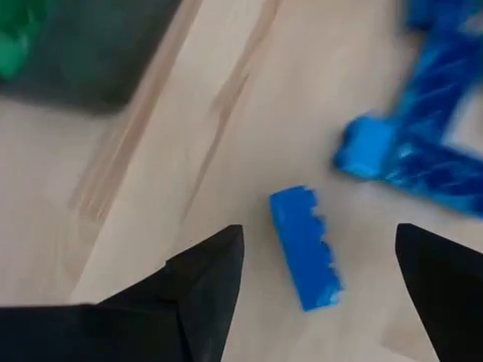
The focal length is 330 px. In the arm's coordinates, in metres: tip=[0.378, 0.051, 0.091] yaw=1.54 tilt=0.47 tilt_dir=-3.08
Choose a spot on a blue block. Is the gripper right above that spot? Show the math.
Blue block: pixel (299, 225)
Where the gripper would land: (314, 229)
Gap right in the picture ≈ -0.008 m
Gap up in the picture ≈ 0.002 m
Picture right, in the arm's axes = (cos(yaw), sin(yaw)) = (cos(1.54), sin(1.54)) = (0.031, 1.000)
Picture up, in the arm's axes = (-sin(yaw), cos(yaw)) = (-1.000, 0.031)
Move = gap right × picture right + gap up × picture up = -0.008 × (0.031, 1.000) + 0.002 × (-1.000, 0.031) = (-0.002, -0.008) m
New position = tip + move = (0.378, 0.051) + (-0.002, -0.008) = (0.376, 0.043) m
Length of the move = √((-0.002)² + (-0.008)²) = 0.008 m
Lined up (within 0.02 m)? 0.008 < 0.02, so yes
